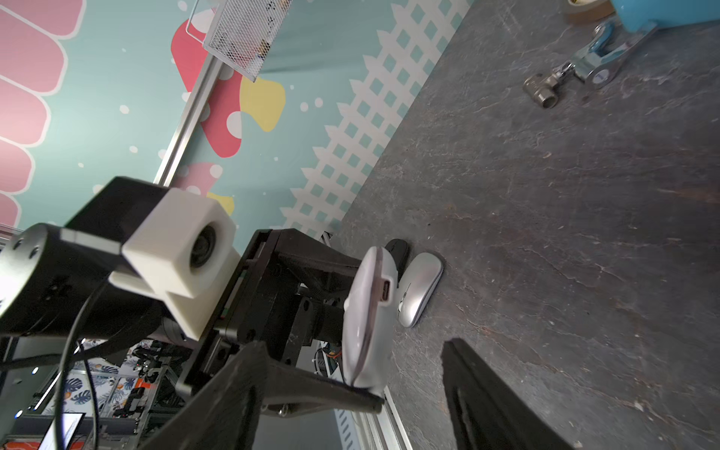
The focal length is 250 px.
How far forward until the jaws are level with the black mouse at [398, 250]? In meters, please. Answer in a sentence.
The approach-axis offset between the TCP and the black mouse at [398, 250] is 0.309 m.
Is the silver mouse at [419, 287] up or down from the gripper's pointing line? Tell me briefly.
You'd move down.
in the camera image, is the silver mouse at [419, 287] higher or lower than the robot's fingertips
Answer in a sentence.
The silver mouse at [419, 287] is higher in the camera image.
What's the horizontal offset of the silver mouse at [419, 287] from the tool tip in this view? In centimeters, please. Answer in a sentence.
Seen from the wrist camera, the silver mouse at [419, 287] is offset from the fingertips by 9.3 cm right.
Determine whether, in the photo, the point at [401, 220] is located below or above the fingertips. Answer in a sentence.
In the photo, the point at [401, 220] is above the fingertips.
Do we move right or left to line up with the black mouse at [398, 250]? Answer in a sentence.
In this image, the black mouse at [398, 250] sits on the gripper's right.
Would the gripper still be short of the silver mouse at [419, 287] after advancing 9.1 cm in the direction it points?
yes
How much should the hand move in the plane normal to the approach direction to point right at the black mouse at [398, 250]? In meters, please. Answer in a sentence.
It's 0.074 m right and 0.157 m down in the gripper's frame.
